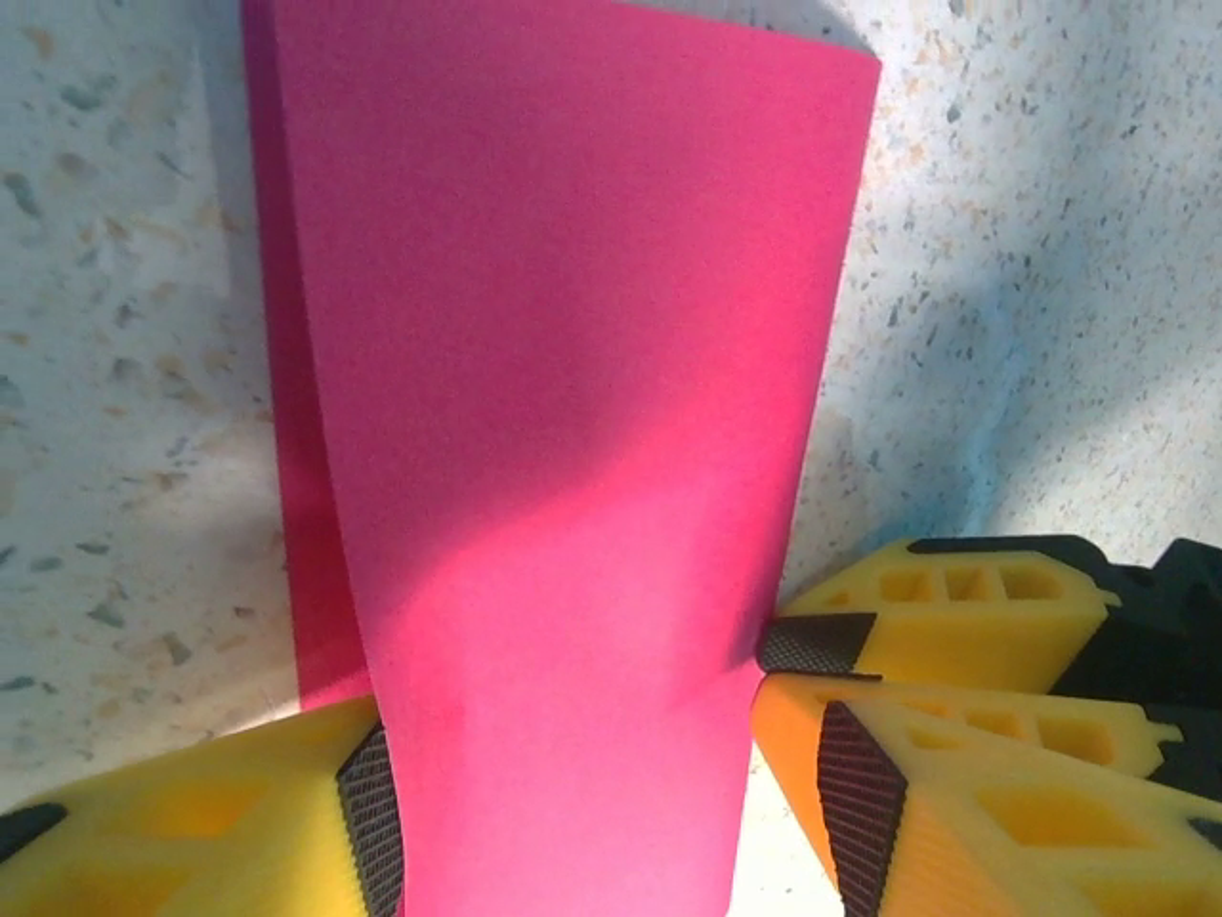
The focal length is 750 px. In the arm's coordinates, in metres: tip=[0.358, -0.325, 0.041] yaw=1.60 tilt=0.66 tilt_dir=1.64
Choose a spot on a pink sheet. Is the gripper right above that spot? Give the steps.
Pink sheet: at (566, 211)
Spot straight below the gripper: (515, 624)
Error right in the picture ≈ 0.012 m
Error up in the picture ≈ 0.059 m
Picture right, in the arm's axes = (cos(yaw), sin(yaw)) = (cos(1.60), sin(1.60)) = (-0.029, 1.000)
Picture up, in the arm's axes = (-sin(yaw), cos(yaw)) = (-1.000, -0.029)
Move = error right × picture right + error up × picture up = 0.012 × (-0.029, 1.000) + 0.059 × (-1.000, -0.029) = (-0.059, 0.010) m
Goal = tip + move = (0.358, -0.325) + (-0.059, 0.010) = (0.299, -0.315) m
Distance to move = √((-0.059)² + 0.010²) = 0.060 m
Lined up (within 0.02 m)? 0.060 ≥ 0.02, so no
